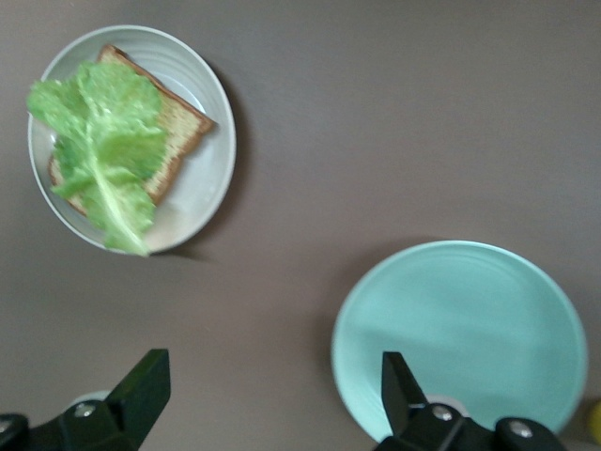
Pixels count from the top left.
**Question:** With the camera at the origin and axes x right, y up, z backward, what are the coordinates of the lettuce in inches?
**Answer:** -6.5, 3.8, -11.8

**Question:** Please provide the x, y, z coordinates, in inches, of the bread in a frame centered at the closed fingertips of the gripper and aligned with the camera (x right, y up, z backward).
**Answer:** -3.6, 5.9, -5.9

